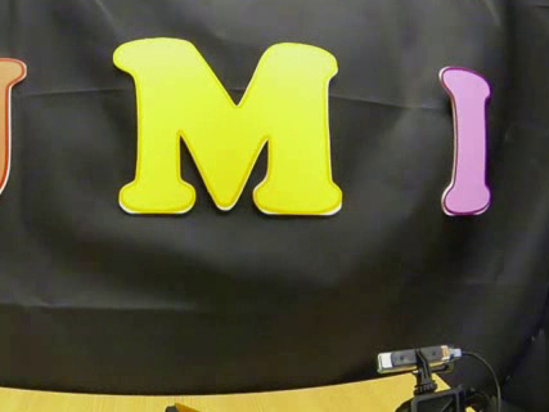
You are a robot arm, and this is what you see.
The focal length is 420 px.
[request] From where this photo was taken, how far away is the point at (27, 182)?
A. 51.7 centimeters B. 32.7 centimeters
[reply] A
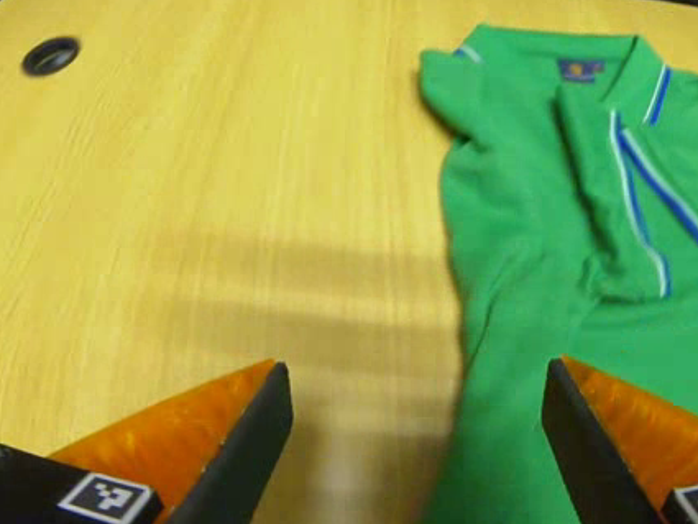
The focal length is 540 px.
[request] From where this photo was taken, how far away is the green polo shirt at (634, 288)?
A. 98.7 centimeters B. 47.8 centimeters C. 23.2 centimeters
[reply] C
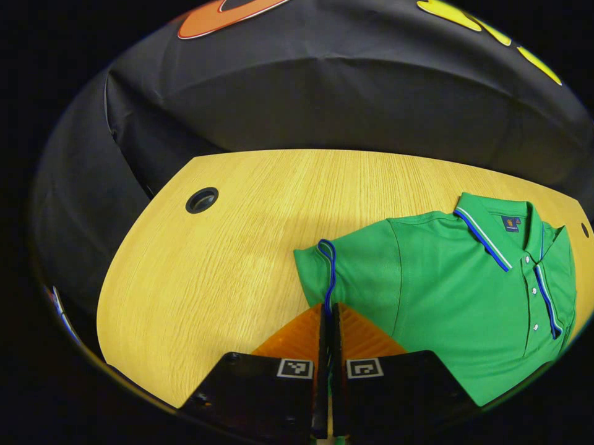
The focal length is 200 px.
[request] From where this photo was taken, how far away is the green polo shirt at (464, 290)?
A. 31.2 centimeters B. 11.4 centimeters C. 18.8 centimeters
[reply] B
